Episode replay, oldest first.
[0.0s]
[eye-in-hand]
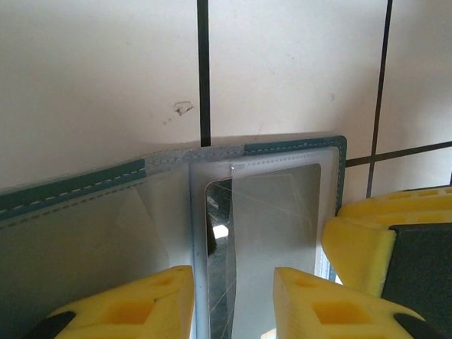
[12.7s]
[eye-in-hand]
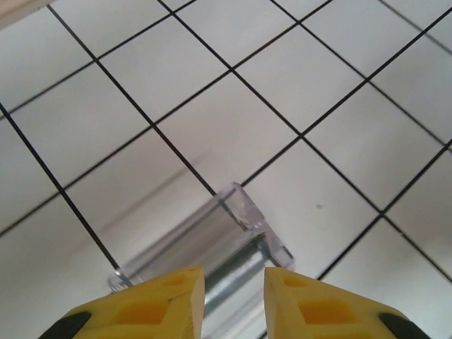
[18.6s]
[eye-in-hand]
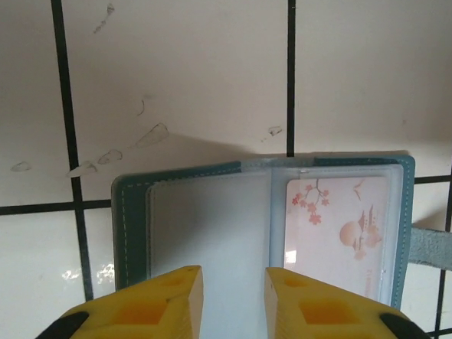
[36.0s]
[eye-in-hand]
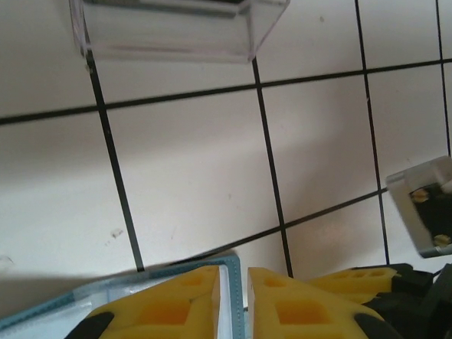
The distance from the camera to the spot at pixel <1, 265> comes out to 6 in.
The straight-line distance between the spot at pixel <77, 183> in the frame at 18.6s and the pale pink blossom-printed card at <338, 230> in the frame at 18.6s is 5 in.
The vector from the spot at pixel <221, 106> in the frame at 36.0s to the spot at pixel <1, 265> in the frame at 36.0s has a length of 6 in.
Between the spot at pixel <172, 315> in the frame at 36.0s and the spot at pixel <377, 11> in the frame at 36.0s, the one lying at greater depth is the spot at pixel <377, 11> in the frame at 36.0s.
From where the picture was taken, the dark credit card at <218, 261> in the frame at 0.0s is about 4 in away.
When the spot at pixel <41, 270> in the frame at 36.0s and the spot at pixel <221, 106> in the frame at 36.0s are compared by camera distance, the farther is the spot at pixel <221, 106> in the frame at 36.0s.
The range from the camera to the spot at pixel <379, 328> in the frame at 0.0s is 2 in.
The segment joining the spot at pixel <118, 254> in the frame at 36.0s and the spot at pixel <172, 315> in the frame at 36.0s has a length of 4 in.
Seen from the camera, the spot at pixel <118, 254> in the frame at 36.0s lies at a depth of 7 in.
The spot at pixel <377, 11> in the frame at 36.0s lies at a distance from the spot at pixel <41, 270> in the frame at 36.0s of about 12 in.
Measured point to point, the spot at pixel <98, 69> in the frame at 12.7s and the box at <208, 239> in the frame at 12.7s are 8 in apart.
